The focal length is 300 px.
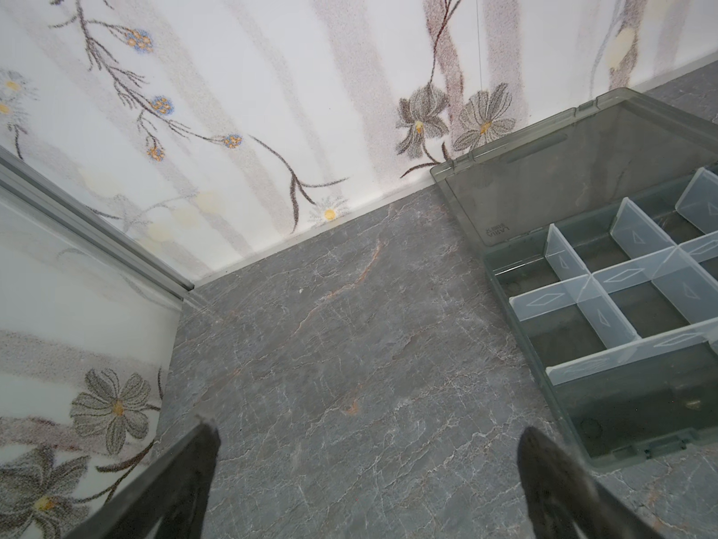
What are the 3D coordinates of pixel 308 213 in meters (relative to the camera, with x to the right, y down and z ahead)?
(-0.086, -0.092, 0.518)

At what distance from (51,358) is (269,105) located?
39.7cm

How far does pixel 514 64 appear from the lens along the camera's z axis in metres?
0.418

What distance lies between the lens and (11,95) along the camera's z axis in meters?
0.338

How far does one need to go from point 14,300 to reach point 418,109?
560 mm

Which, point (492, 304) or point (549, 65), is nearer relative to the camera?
point (492, 304)

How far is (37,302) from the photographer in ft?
1.239

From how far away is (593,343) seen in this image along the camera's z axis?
28.3 centimetres

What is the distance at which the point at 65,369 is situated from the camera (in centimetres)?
37.7

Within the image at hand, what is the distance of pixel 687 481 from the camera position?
222 mm

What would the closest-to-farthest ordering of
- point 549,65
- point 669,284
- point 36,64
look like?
point 669,284
point 36,64
point 549,65

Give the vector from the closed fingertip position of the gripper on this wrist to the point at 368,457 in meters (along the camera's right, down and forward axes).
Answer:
(0.008, 0.127, 0.206)

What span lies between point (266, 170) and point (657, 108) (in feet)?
1.796

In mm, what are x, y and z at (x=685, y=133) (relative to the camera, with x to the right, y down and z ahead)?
(399, -156, 355)

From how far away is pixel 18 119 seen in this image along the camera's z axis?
35.4 centimetres

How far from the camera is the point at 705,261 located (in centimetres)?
28.3

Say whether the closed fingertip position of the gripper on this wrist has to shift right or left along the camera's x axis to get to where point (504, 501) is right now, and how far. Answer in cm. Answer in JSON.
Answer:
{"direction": "right", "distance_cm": 12.1}

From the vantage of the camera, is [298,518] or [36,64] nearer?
[298,518]

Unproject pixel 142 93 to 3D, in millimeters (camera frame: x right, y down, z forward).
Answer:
(-259, -197, 359)

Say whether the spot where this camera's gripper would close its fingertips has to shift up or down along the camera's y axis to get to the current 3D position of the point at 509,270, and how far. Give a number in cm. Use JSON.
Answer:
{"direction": "up", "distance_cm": 4.9}

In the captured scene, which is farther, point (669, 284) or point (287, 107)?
point (287, 107)

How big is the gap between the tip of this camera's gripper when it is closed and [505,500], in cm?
23.8

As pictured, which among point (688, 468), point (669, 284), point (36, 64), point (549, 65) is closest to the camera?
point (688, 468)

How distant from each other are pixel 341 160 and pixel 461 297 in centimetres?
26.5

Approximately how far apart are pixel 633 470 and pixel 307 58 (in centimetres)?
50.2

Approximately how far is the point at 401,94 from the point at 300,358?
0.364m

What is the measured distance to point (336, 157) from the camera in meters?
0.460
